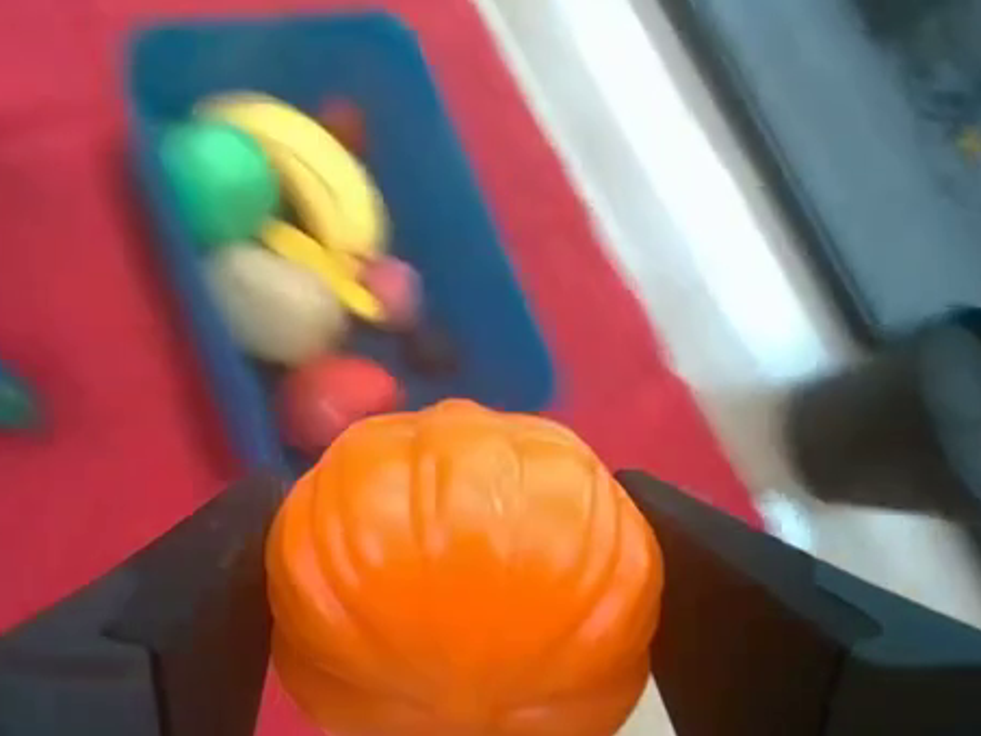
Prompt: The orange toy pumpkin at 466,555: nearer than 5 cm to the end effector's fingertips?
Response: Yes.

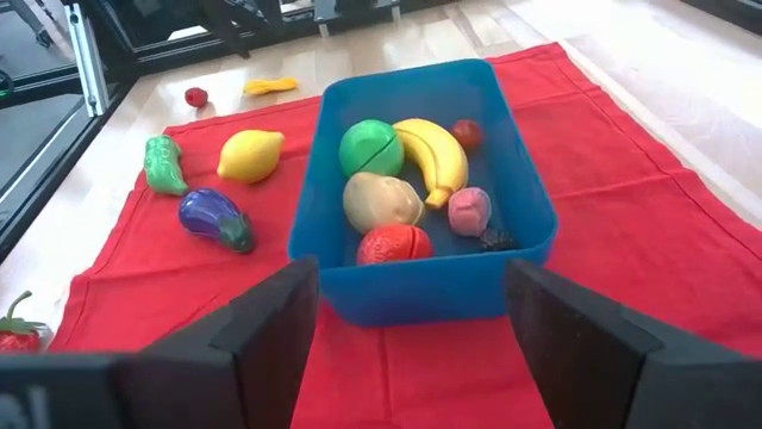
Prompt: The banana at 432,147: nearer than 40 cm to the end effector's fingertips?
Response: Yes.

